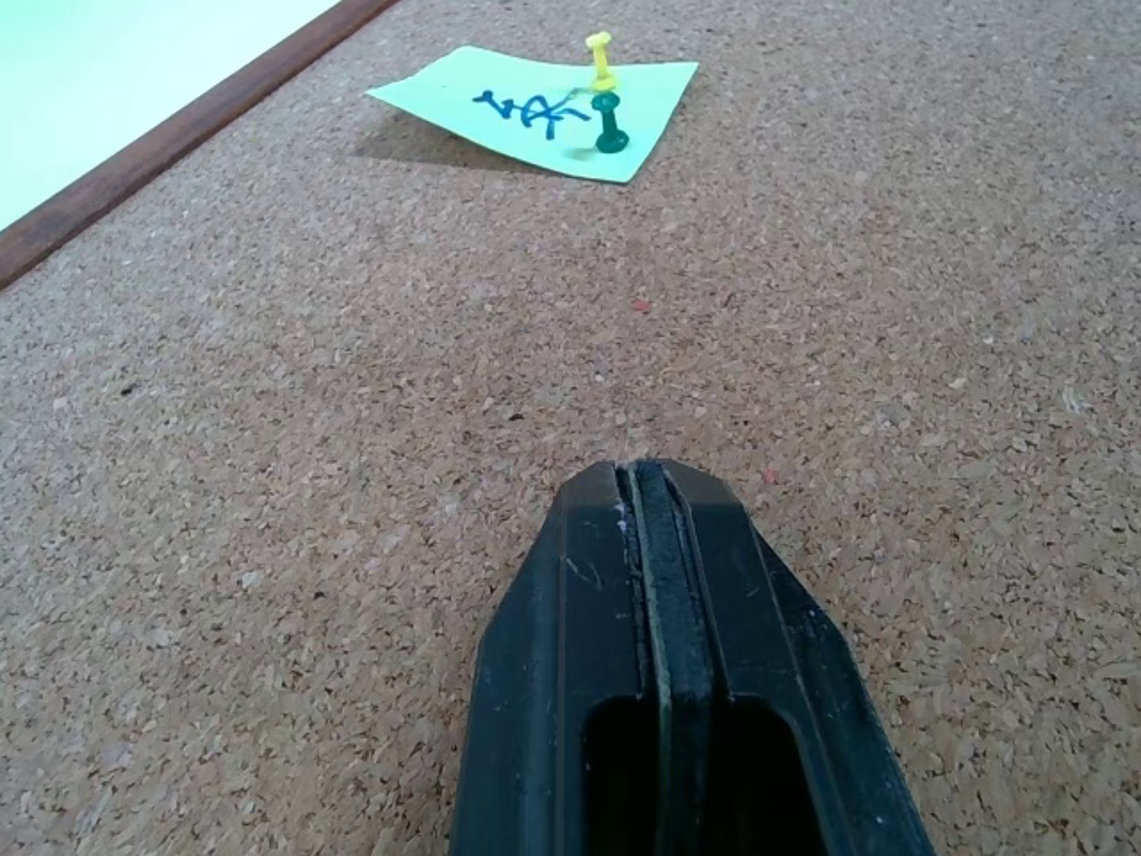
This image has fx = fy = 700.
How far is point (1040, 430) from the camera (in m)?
0.109
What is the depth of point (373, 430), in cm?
12.4
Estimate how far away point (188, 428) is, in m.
0.129
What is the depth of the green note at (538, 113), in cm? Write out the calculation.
True span ≈ 7.8 cm
Edge pixels: (387, 102), (666, 123)
Apparent span = √((666 - 387)² + (123 - 102)²) = 280 px
Depth = focal length · true span / apparent span = 700 · 7.8 / 280 = 19.5 cm
